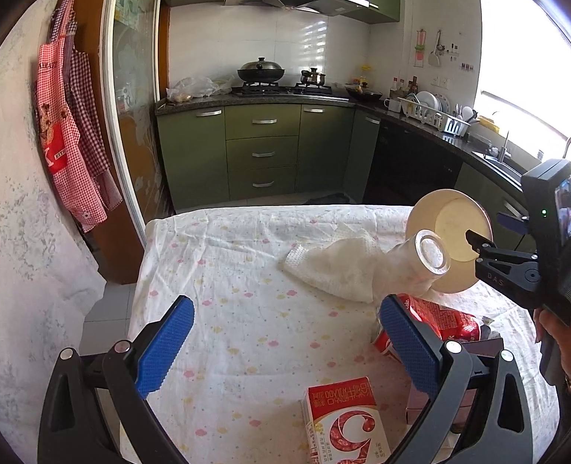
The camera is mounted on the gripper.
The distance of the white rag near 338,270 from the red can near 446,325 is about 14.0 centimetres.
distance from the red-and-white carton near 345,425 to the surface at 361,176 is roughly 153.0 centimetres
Of the red can near 446,325 and the white rag near 338,270, the one farther from the camera is the white rag.
From where the picture was taken, the red-and-white carton near 345,425 is about 11.5 centimetres away.
Of the surface at 361,176 and the surface at 159,144, the one with the larger depth is the surface at 361,176.
Between the surface at 331,333 and the surface at 298,102, the greater distance from the camera belongs to the surface at 298,102.
Seen from the camera, the surface at 170,110 lies at a depth of 102.7 centimetres.
The surface at 379,71 sits 147.9 centimetres from the camera.
